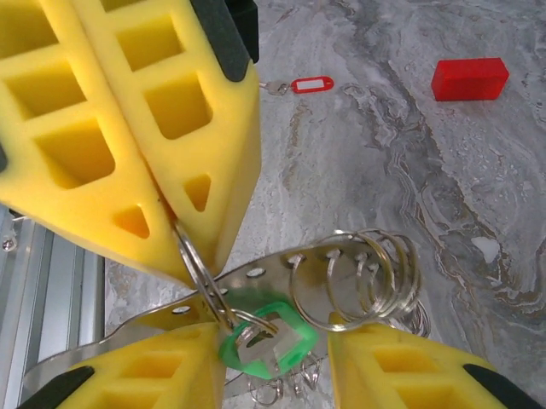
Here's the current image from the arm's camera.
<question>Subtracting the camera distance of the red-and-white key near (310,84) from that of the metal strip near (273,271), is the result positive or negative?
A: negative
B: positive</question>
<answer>A: negative</answer>
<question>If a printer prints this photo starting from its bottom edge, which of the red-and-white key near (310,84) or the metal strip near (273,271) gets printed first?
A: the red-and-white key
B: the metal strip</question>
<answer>B: the metal strip</answer>
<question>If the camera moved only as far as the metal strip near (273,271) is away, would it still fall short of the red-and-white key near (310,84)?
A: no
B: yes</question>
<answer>B: yes</answer>
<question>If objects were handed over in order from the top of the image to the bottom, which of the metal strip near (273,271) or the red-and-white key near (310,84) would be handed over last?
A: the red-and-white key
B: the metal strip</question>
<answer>B: the metal strip</answer>
